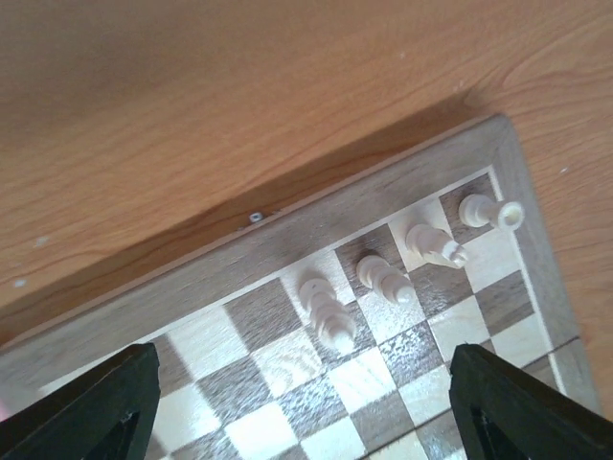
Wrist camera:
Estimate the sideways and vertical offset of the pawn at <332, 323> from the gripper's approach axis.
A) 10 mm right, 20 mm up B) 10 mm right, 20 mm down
B) 10 mm right, 20 mm down
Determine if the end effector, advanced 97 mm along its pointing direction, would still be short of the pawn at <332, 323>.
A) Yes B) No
B) No
